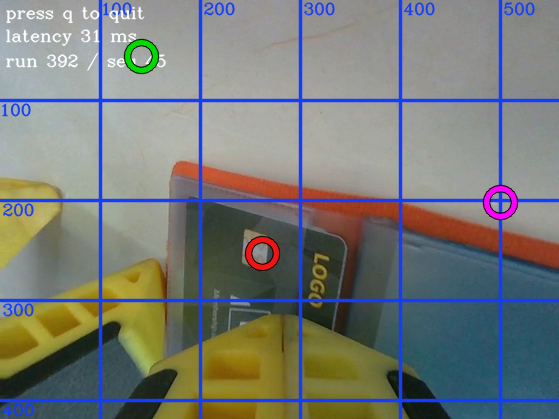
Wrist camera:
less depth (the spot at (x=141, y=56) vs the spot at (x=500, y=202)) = the spot at (x=500, y=202)
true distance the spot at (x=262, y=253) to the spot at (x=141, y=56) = 8.4 centimeters
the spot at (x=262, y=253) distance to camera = 10.2 centimeters
